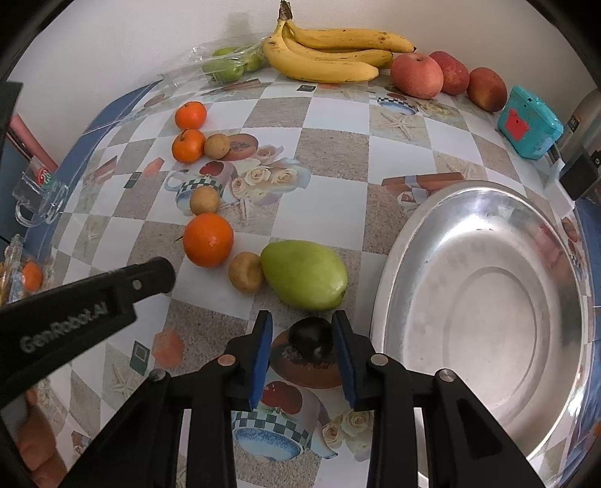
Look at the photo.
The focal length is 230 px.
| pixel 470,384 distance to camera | 0.112 metres |
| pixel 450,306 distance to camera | 0.134 metres |
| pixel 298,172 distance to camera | 0.185 metres |
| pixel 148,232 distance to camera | 0.181 metres |
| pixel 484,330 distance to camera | 0.124 metres |
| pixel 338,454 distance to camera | 0.107 metres |
